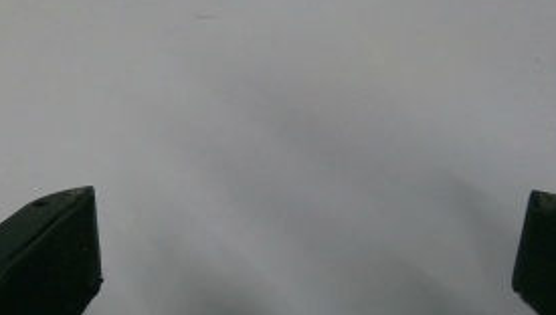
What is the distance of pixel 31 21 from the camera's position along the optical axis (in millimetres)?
176

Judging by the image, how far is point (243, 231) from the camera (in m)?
0.13

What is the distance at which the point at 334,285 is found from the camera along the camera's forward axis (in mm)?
118

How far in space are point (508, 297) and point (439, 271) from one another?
0.02 meters

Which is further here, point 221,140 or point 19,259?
point 221,140

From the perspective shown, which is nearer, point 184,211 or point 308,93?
point 184,211

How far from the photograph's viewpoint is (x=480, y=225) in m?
0.12

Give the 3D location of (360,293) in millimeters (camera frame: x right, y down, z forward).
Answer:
(22, 36, 116)

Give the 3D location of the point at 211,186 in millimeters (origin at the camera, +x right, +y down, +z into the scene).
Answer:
(-21, 9, 135)

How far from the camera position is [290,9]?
0.568 ft

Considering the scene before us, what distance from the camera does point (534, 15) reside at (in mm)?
165

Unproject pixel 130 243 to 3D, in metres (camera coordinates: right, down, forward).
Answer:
(-0.043, 0.025, 0.126)

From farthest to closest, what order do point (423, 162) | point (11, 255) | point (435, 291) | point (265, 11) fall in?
point (265, 11), point (423, 162), point (435, 291), point (11, 255)

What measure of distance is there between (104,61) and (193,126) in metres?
0.05

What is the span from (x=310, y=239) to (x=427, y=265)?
3.2 cm

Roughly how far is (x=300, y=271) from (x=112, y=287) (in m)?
0.05

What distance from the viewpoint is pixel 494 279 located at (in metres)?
0.12

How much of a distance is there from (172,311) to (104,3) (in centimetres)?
13.1

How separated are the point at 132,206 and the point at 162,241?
0.051 ft

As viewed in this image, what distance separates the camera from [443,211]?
0.13 m

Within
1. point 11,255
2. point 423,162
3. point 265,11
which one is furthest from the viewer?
point 265,11

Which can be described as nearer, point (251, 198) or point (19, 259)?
point (19, 259)

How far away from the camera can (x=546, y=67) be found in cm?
15.3
